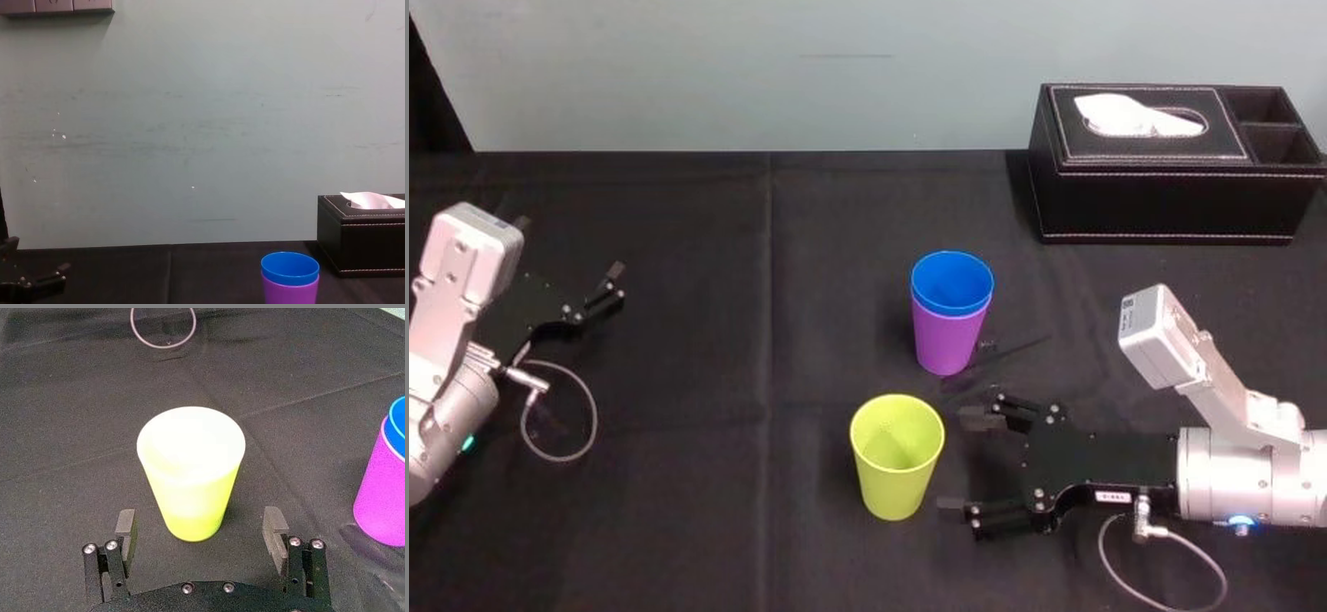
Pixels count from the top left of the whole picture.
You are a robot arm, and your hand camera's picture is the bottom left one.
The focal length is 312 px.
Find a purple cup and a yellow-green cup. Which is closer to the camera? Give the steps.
Purple cup: at (395, 493), depth ≈ 18.2 cm
Yellow-green cup: at (191, 469), depth ≈ 21.3 cm
Comparison: 18.2 < 21.3
Closer: purple cup
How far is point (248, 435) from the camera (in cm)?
30.2
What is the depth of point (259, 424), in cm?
31.3
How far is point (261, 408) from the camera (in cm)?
33.1
